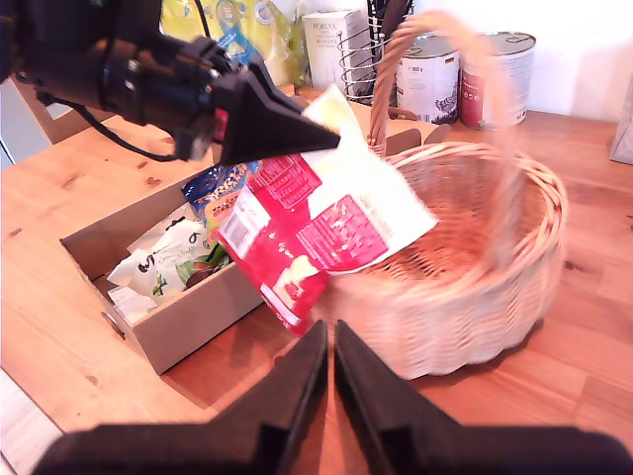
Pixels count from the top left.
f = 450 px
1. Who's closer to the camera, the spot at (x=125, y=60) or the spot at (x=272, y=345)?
The spot at (x=125, y=60).
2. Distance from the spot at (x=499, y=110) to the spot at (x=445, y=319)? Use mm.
139 millimetres.
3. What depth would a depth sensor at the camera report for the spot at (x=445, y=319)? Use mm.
306 millimetres.
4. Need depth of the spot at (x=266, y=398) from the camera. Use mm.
86 millimetres.
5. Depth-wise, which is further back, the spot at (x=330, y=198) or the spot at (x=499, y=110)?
The spot at (x=330, y=198).
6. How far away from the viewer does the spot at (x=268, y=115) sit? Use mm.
292 millimetres.
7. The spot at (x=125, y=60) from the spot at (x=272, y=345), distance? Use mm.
268 millimetres.
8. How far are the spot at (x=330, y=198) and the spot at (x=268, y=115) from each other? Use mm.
71 millimetres.
